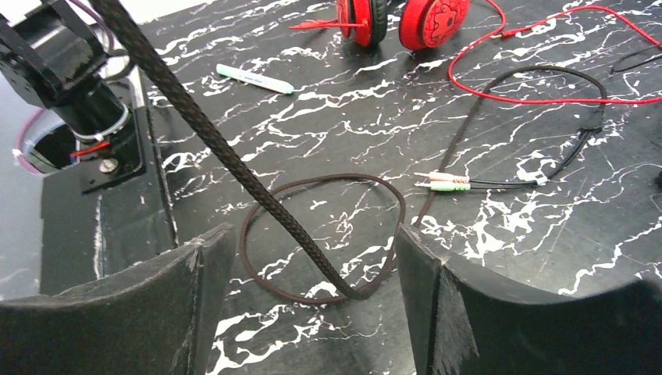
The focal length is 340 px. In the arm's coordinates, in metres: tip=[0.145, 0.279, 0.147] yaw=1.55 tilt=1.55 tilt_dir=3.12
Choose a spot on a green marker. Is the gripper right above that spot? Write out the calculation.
Green marker: pixel (274, 85)
Going straight down, the gripper lands at: (342, 324)
Error right in the image ≈ -0.073 m
Error up in the image ≈ 0.289 m
Image right, in the arm's axes = (cos(yaw), sin(yaw)) = (cos(1.55), sin(1.55)) = (0.021, 1.000)
Image up, in the arm's axes = (-sin(yaw), cos(yaw)) = (-1.000, 0.021)
Move = error right × image right + error up × image up = -0.073 × (0.021, 1.000) + 0.289 × (-1.000, 0.021) = (-0.291, -0.067) m
Goal = tip + move = (0.145, 0.279) + (-0.291, -0.067) = (-0.146, 0.212) m
Distance to move = √((-0.291)² + (-0.067)²) = 0.299 m
Lined up (within 0.02 m)? 0.299 ≥ 0.02, so no
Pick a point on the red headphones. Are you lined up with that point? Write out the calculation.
Red headphones: pixel (433, 17)
Going straight down, the gripper lands at: (342, 324)
Error right in the image ≈ 0.122 m
Error up in the image ≈ 0.312 m
Image right, in the arm's axes = (cos(yaw), sin(yaw)) = (cos(1.55), sin(1.55)) = (0.021, 1.000)
Image up, in the arm's axes = (-sin(yaw), cos(yaw)) = (-1.000, 0.021)
Move = error right × image right + error up × image up = 0.122 × (0.021, 1.000) + 0.312 × (-1.000, 0.021) = (-0.309, 0.129) m
Goal = tip + move = (0.145, 0.279) + (-0.309, 0.129) = (-0.164, 0.408) m
Distance to move = √((-0.309)² + 0.129²) = 0.335 m
Lined up (within 0.02 m)? 0.335 ≥ 0.02, so no
